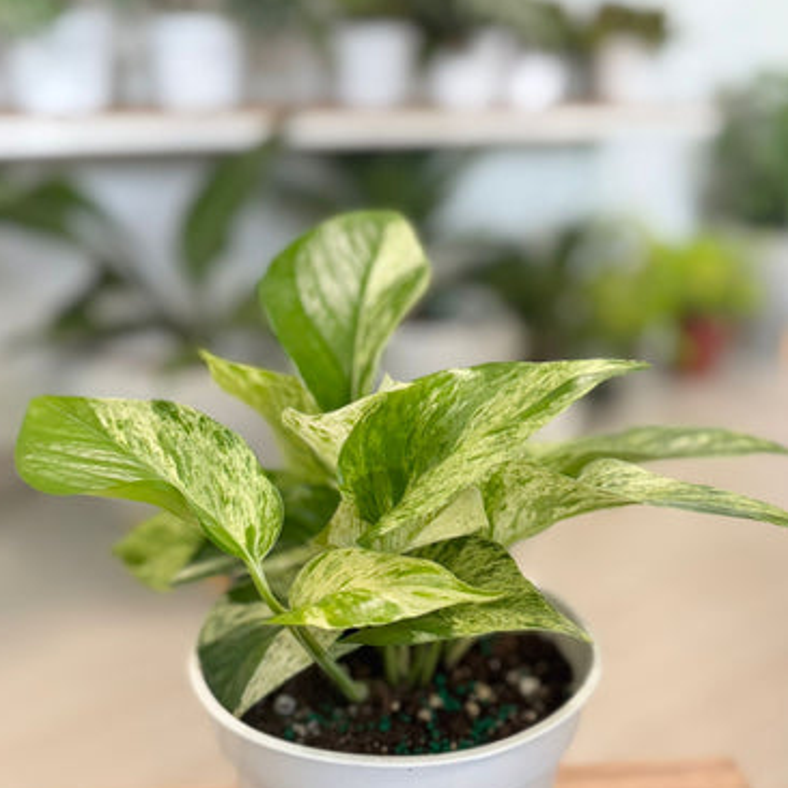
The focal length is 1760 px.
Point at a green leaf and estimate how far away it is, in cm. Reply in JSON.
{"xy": [603, 491], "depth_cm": 61.0}
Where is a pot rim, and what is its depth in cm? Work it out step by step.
Location: (401, 761)
Edge pixels: (220, 726), (586, 700)
Size in the image = √((586 - 220)² + (726 - 700)²) = 367 px
True size ≈ 13.6 cm
Depth = focal length × true size / size in the image = 1760 × 13.6 / 367 = 65.2 cm
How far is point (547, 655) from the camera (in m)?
0.741
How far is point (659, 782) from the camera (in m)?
0.819
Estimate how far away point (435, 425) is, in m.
0.614
